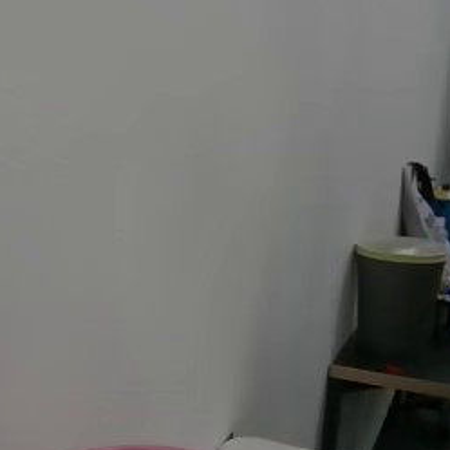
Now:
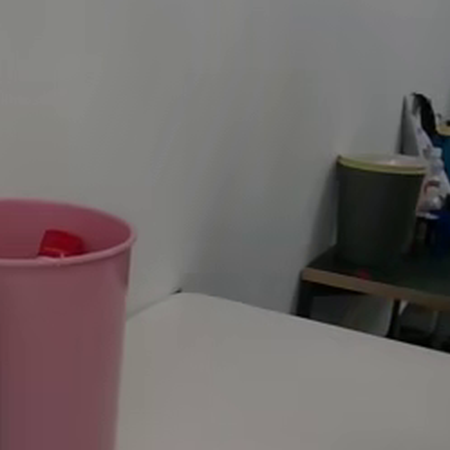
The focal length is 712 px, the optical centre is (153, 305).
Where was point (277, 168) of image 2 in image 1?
[307, 277]
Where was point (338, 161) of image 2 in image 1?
[356, 251]
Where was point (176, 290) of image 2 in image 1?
[228, 435]
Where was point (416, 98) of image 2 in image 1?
[413, 167]
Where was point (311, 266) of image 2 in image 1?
[339, 362]
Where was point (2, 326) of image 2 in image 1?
out of view
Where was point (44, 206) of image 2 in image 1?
out of view
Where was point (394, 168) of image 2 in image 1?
[415, 258]
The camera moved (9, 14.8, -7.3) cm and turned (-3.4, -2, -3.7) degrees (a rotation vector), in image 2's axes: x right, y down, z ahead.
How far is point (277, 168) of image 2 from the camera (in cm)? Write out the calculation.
Same point in image 1: (307, 277)
Lens distortion: small
With the camera's turn undone = (307, 277) rotated by (3.4, 2, 3.7) degrees = (337, 245)
Shift in y = 245 - 168 = 77 px
Pixels from centre = 245 - 305 = -60 px
Depth = (focal length * move down - pixels from centre * move ahead) / shift = (712 * 14.8 - (-60) * (-7.3)) / 77 = (10537.6 - 438) / 77 = 10099.6 / 77 = 131.2 cm
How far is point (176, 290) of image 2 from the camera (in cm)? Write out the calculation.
Same point in image 1: (228, 435)
Lens distortion: small
With the camera's turn undone = (228, 435) rotated by (3.4, 2, 3.7) degrees = (245, 398)
Shift in y = 398 - 290 = 108 px
Pixels from centre = 398 - 305 = 93 px
Depth = (focal length * move down - pixels from centre * move ahead) / shift = (712 * 14.8 - 93 * (-7.3)) / 108 = (10537.6 - (-678.9)) / 108 = 11216.5 / 108 = 103.9 cm
